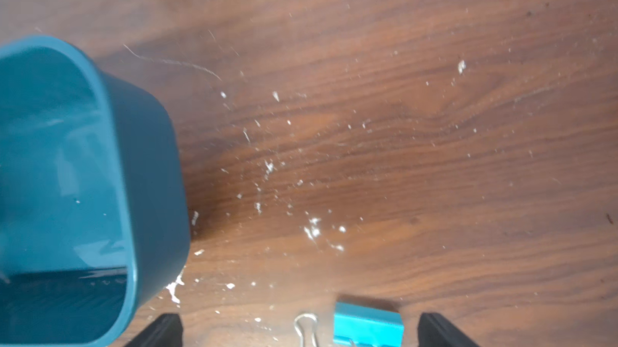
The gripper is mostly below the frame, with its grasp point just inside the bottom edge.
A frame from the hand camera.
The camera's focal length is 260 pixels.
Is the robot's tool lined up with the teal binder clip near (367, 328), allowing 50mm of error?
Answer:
No
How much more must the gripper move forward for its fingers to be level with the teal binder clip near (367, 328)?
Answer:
7.2cm
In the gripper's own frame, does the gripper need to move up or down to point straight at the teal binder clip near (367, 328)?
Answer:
Down
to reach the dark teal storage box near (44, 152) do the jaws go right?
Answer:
No
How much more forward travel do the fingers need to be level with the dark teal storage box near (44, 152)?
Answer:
15.6cm
